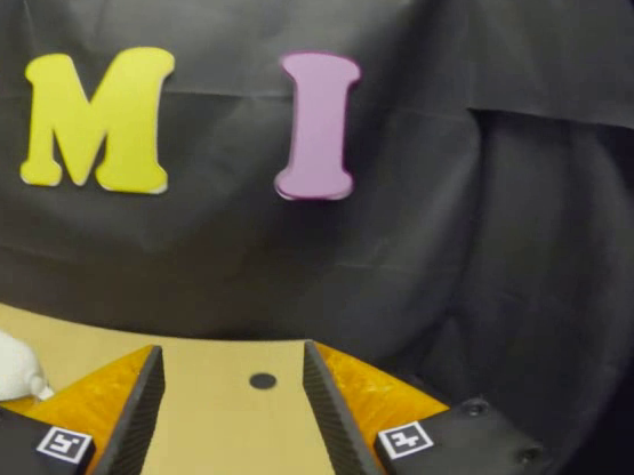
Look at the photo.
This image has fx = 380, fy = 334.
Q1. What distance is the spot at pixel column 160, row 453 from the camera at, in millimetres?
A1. 446 millimetres or so.

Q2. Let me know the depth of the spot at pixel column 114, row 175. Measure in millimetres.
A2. That's 667 millimetres.

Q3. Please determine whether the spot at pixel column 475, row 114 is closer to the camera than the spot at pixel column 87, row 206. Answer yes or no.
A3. No

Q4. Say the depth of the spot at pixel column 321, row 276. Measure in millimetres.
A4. Roughly 836 millimetres from the viewpoint.

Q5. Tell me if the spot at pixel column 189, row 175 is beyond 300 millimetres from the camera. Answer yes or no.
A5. Yes

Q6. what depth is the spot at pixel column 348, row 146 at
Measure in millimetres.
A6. The spot at pixel column 348, row 146 sits about 759 millimetres away.

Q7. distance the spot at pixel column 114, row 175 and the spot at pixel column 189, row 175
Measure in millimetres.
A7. They're about 156 millimetres apart.

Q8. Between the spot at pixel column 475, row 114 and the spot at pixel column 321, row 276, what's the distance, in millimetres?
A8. About 588 millimetres, straight-line.

